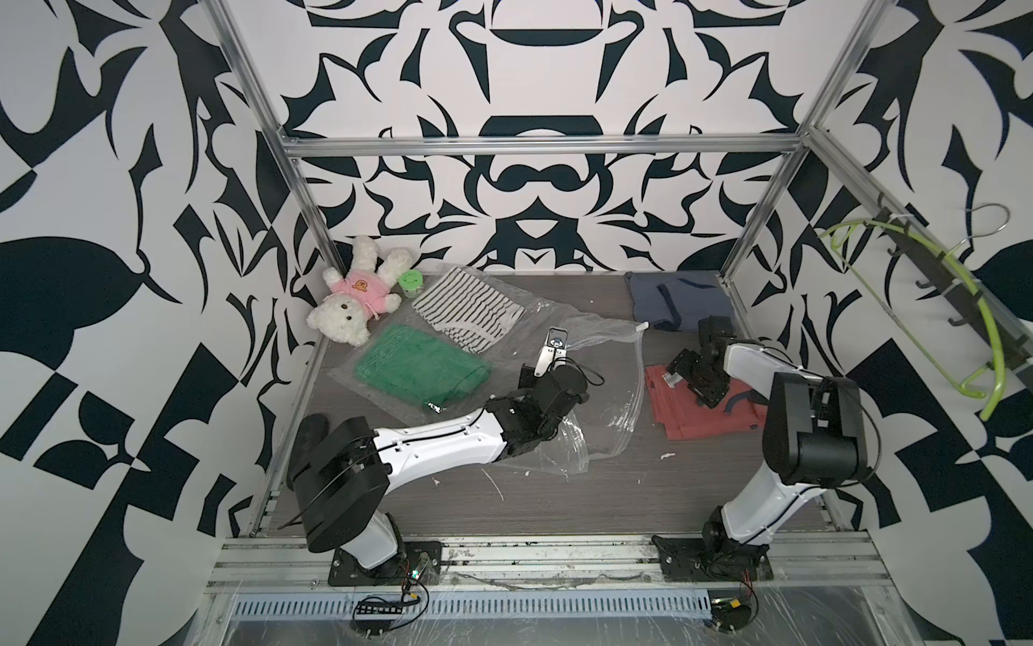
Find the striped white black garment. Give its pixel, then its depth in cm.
(478, 315), 111.5 cm
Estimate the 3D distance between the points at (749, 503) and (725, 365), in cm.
21.7
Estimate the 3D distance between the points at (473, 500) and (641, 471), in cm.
35.6
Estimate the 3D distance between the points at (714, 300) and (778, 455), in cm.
70.3
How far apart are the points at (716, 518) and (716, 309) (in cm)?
60.0
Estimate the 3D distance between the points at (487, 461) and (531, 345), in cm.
50.2
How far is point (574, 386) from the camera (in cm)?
60.3
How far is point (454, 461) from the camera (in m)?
0.512
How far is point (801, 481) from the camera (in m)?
0.531
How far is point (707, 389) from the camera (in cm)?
87.8
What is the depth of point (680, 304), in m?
1.136
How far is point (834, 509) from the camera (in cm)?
86.7
